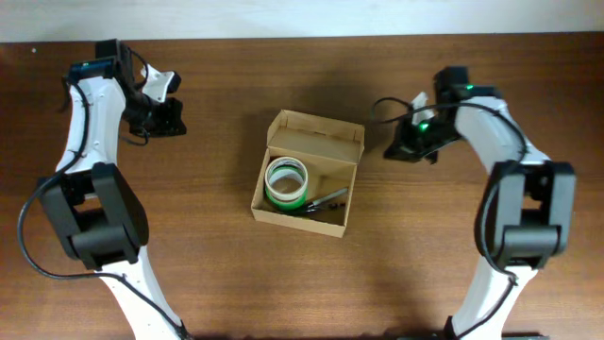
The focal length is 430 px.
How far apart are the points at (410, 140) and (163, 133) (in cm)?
47.1
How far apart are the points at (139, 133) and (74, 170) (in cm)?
30.9
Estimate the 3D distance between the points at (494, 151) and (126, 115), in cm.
58.3
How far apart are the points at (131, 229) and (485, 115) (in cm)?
51.1
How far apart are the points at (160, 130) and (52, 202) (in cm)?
31.2
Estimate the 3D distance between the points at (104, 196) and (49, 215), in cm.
6.8
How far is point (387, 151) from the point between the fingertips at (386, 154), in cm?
1.0
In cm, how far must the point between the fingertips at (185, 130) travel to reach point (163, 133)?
8.5
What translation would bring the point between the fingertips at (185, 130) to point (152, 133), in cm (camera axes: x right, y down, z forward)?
-3.8, 1.3, -9.0
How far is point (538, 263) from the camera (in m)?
0.539
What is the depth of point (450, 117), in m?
0.713
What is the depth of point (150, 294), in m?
0.617
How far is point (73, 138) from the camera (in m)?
0.556
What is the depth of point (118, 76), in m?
0.646
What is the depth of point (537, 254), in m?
0.528
